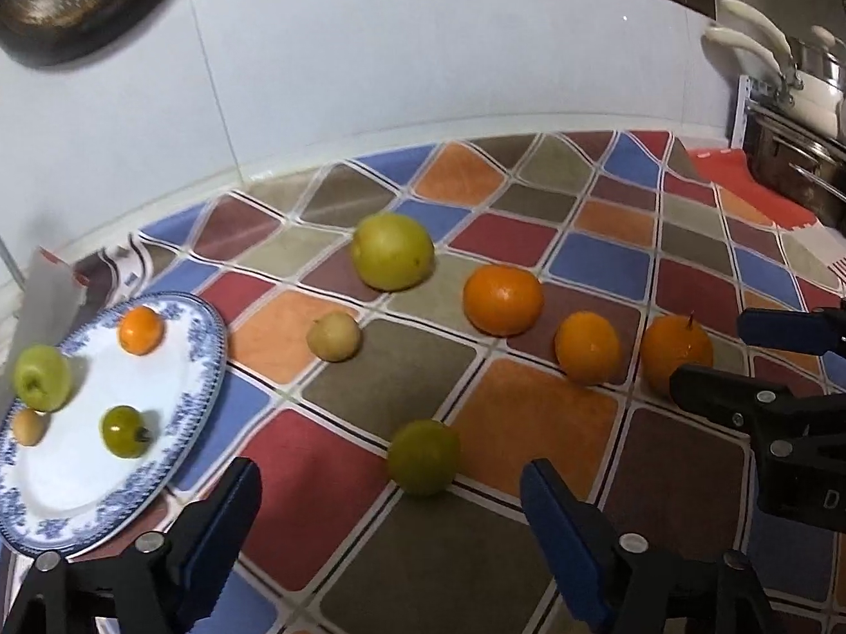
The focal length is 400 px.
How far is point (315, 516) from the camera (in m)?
0.152
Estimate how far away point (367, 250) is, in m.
0.225
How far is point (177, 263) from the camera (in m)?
0.337
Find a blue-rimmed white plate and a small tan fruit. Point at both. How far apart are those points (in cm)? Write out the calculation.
Blue-rimmed white plate: at (63, 494), depth ≈ 16.4 cm
Small tan fruit: at (335, 335), depth ≈ 20.0 cm
Gap across the image ≈ 18.9 cm
Depth gap = 20.0 - 16.4 = 3.6 cm
Total distance = √(gap across the image² + depth gap²) = √(18.9² + 3.6²) = 19.2 cm
